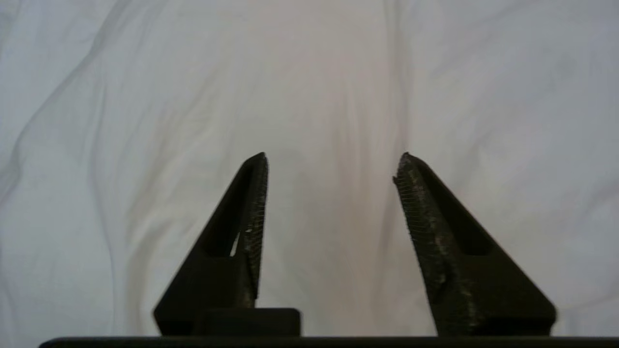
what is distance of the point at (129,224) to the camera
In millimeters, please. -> 226 mm from the camera.
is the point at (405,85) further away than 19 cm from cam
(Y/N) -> Y
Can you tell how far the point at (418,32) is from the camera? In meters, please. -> About 0.263 m from the camera.
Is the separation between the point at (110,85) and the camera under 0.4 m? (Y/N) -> Y
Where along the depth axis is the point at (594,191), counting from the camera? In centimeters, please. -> 22.9 cm.
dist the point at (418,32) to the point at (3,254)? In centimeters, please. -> Roughly 37.5 cm in a straight line.
